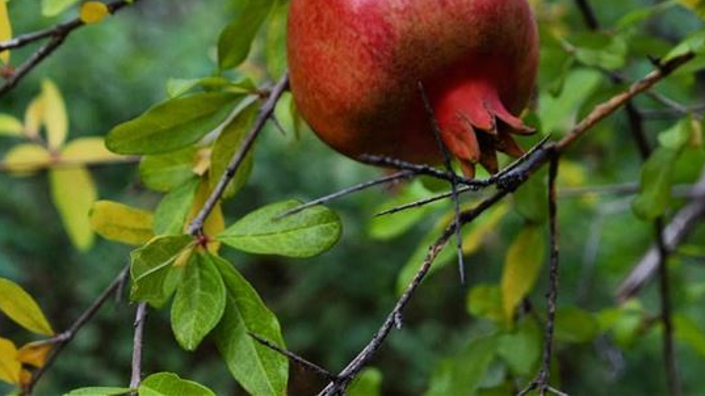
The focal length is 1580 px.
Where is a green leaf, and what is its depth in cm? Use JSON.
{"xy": [172, 123], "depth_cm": 56.5}
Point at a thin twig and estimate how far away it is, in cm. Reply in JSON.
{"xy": [239, 155], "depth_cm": 54.6}
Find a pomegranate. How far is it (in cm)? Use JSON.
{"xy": [412, 43], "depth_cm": 49.2}
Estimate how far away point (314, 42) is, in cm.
50.4
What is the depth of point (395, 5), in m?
0.492
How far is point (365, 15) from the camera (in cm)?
49.4
